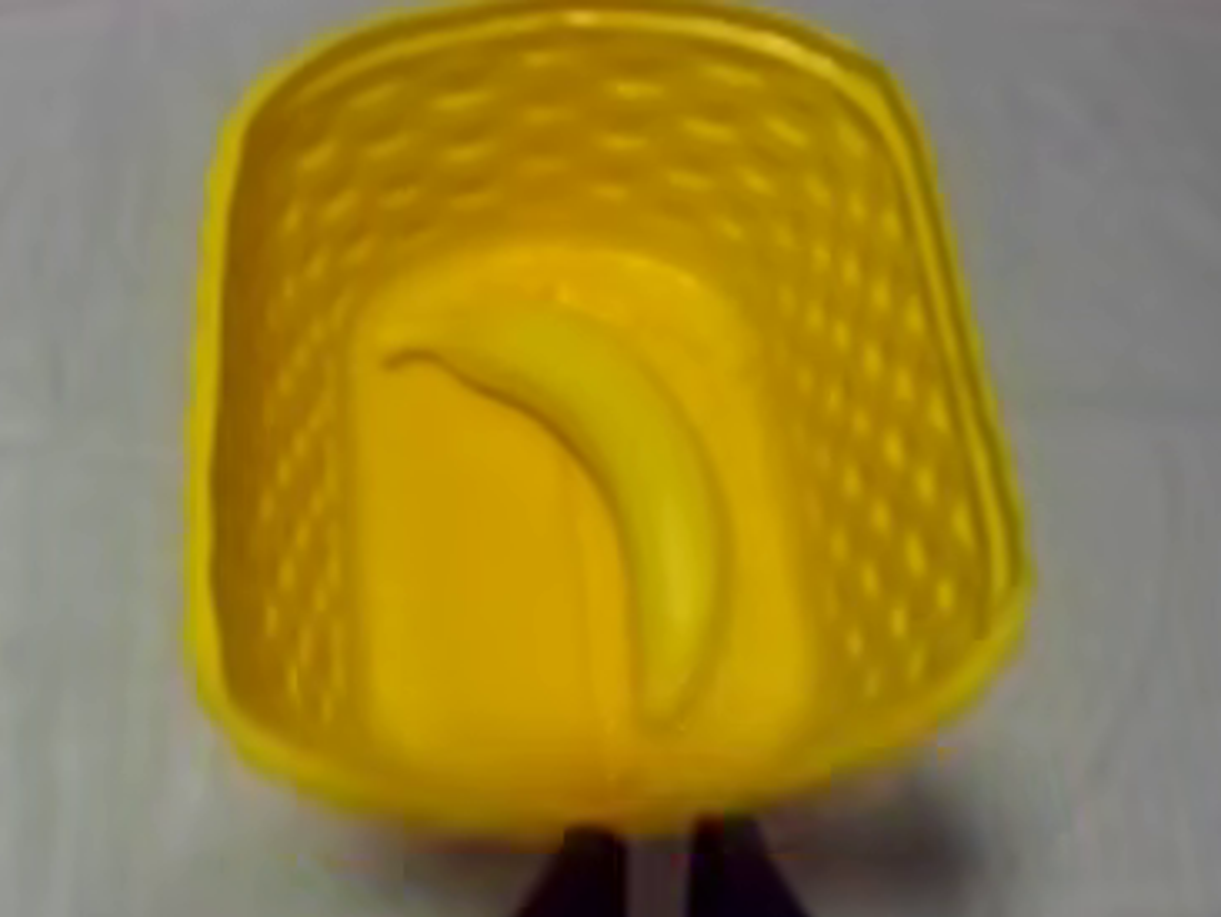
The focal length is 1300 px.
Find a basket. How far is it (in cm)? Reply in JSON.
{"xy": [635, 161], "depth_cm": 37.0}
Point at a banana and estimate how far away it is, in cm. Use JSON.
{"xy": [535, 355], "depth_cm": 38.9}
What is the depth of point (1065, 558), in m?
0.396
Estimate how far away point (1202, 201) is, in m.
0.451
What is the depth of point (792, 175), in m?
0.354
